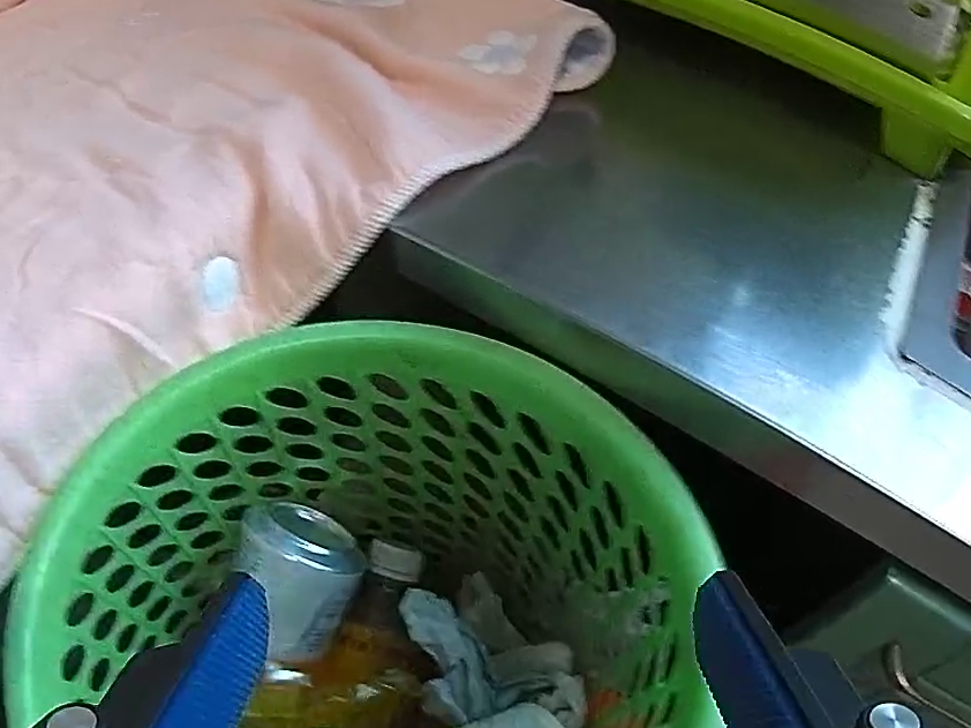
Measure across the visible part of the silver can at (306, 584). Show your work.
True span ≈ 7.4 cm
Edge pixels: (277, 502), (328, 646)
Span in the image = sqrt((328 - 277)^2 + (646 - 502)^2) = 153 px
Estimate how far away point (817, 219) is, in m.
0.310
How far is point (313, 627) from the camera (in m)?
0.316
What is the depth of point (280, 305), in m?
0.308
